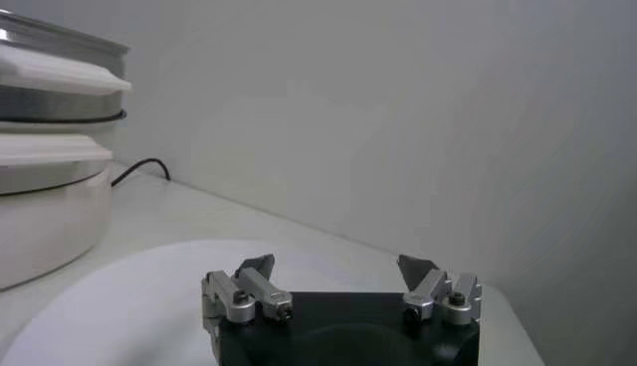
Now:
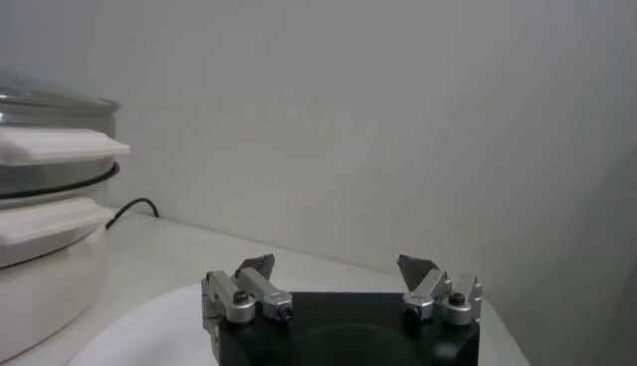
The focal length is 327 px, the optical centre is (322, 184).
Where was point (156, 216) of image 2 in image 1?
[167, 178]
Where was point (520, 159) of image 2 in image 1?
[549, 143]
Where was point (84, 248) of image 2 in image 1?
[83, 190]
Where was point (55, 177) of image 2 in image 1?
[55, 108]
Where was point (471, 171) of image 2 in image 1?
[494, 153]
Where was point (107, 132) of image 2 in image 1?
[113, 71]
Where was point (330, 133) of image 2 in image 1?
[348, 104]
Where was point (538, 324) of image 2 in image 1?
[553, 322]
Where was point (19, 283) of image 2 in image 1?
[14, 213]
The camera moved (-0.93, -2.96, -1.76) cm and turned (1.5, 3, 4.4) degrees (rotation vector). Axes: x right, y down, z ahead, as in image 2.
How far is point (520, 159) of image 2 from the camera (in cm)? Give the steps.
Match in image 1: (549, 143)
Lens distortion: small
Without the rotation = (549, 143) rotated by (-1.5, -3, -4.4) degrees = (520, 137)
Disparity in y = 137 - 159 = -22 px
Pixels from centre = 137 - 184 = -47 px
Depth = (focal length · move down - pixels from centre · move ahead) / disparity = (327 · (-2.96) - (-47) · (-1.76)) / (-22) = (-967.92 - 82.72) / (-22) = -1050.64 / (-22) = 47.8 cm
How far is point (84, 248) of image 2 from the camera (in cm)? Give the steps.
Match in image 1: (83, 190)
Lens distortion: small
Without the rotation = (83, 190) rotated by (-1.5, -3, -4.4) degrees = (57, 219)
Disparity in y = 219 - 248 = -29 px
Pixels from centre = 219 - 184 = 35 px
Depth = (focal length · move down - pixels from centre · move ahead) / disparity = (327 · (-2.96) - 35 · (-1.76)) / (-29) = (-967.92 - (-61.6)) / (-29) = -906.32 / (-29) = 31.3 cm
